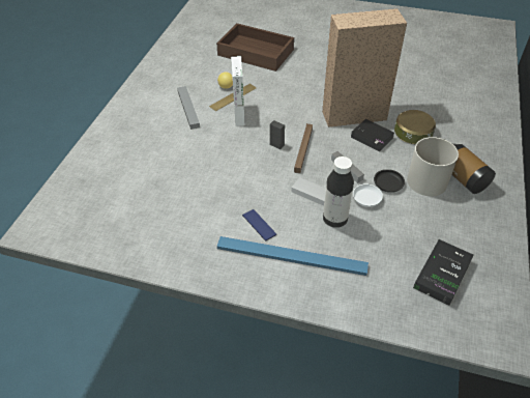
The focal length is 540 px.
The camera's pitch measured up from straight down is 43 deg.
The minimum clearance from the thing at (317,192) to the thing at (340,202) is 0.4 inches.
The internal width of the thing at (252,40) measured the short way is 3.9 inches.
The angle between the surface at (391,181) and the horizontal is 1 deg.
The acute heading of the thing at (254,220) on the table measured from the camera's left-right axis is 55 deg.
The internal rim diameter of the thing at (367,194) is 2.2 inches.
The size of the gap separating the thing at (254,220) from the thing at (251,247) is 0.5 inches.
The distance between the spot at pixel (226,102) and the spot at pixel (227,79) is 2.3 inches.
